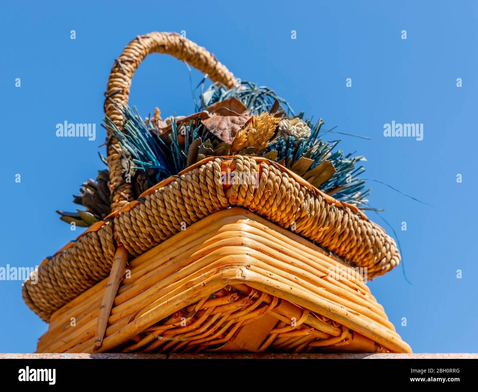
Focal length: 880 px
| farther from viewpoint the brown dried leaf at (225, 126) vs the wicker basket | brown dried leaf |
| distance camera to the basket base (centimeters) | 70.1 |
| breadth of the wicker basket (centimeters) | 30.4 |
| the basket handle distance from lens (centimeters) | 95.9 |
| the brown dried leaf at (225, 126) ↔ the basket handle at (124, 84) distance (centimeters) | 17.3 |
